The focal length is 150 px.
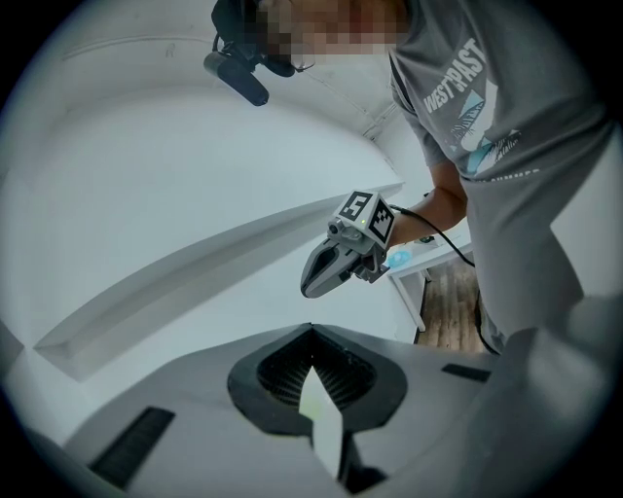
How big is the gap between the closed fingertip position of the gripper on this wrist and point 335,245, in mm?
163

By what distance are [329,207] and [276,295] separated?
70.5 cm

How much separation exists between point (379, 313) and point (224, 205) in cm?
104.2

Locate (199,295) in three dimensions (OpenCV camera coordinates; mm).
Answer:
(-401, 157, 431)

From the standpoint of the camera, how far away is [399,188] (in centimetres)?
292.3

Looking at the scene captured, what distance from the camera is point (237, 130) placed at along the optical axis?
572mm

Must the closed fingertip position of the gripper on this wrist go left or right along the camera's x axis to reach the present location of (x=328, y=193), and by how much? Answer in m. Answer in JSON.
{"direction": "right", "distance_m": 0.081}

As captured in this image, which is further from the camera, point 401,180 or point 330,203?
point 401,180

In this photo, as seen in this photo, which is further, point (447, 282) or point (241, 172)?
point (447, 282)

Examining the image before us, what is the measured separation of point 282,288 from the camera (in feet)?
2.043

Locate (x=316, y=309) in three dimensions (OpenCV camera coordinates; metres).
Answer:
(0.019, 0.282, 0.672)

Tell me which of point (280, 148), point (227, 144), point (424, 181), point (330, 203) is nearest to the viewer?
point (227, 144)

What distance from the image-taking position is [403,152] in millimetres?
2749

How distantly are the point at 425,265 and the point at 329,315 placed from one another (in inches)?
32.09

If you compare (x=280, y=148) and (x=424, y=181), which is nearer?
(x=280, y=148)

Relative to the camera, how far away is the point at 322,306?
0.695 meters

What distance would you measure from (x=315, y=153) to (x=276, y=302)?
37.94 inches

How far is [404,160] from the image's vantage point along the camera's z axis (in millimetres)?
2810

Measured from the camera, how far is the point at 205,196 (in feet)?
1.308

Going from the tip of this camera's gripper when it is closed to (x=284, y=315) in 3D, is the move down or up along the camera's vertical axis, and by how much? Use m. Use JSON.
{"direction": "down", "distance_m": 0.219}

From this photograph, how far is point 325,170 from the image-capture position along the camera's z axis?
87.7 cm

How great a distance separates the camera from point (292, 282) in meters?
0.659

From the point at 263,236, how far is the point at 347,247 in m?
0.510

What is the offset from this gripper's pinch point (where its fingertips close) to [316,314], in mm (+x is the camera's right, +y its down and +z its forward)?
(11, 249, 552)

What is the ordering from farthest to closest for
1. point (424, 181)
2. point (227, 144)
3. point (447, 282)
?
point (424, 181) → point (447, 282) → point (227, 144)

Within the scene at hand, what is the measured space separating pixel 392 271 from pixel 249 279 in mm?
1061

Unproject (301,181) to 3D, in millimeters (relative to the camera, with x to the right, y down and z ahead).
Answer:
(-57, -347, 690)
